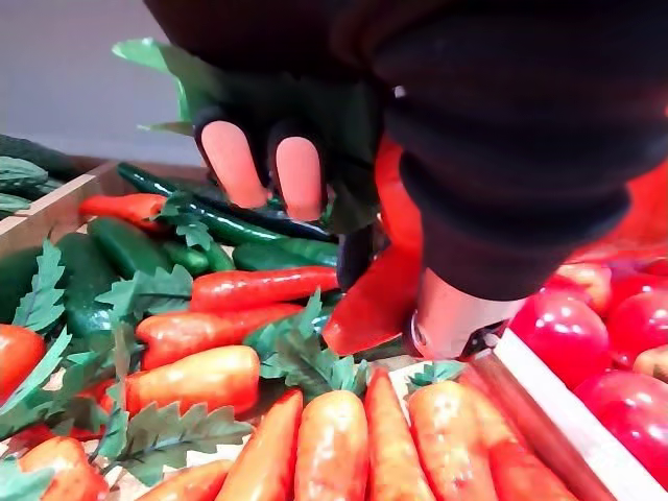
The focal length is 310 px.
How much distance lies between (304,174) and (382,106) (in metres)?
0.03

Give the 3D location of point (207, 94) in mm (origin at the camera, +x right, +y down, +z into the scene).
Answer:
(-38, -46, 87)

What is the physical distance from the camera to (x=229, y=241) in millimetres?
360

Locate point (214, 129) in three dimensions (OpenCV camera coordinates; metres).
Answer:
(-0.035, -0.035, 0.086)

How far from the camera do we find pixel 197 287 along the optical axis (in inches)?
9.81

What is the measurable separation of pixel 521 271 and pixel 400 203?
3.1 cm

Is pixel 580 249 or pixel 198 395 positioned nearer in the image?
pixel 580 249

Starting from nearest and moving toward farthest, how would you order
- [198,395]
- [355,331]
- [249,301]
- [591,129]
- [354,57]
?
[591,129] → [354,57] → [355,331] → [198,395] → [249,301]

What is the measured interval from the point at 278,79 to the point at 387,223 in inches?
1.90

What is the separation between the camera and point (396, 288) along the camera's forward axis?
0.292ft

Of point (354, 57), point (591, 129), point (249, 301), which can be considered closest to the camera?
point (591, 129)

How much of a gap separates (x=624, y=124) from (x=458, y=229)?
2.7cm

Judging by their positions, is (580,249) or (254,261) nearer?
(580,249)

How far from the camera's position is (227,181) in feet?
0.30

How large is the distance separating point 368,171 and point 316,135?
18 millimetres

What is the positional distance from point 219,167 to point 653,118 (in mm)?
91

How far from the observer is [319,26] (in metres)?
0.06

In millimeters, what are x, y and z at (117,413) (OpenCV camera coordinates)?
(-115, 78, 159)

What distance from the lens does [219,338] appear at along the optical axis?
22.4 cm

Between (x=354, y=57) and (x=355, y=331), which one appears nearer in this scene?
(x=354, y=57)

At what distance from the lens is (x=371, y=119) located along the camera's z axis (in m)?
0.08

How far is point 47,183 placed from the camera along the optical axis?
36.4 cm

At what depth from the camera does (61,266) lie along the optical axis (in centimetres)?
25.4
